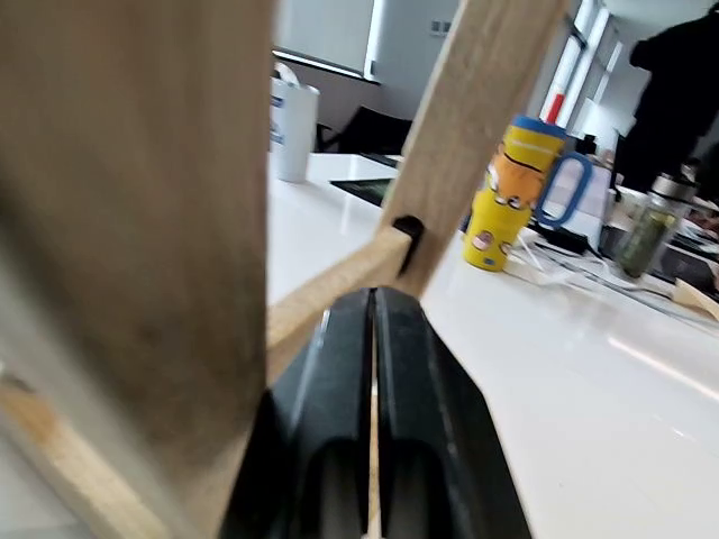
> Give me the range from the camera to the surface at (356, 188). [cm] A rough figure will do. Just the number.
76
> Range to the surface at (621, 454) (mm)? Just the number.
256
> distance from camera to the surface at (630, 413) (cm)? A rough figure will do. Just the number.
30
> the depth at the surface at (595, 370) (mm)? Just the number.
346
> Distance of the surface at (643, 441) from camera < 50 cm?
Yes
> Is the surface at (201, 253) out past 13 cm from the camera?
No
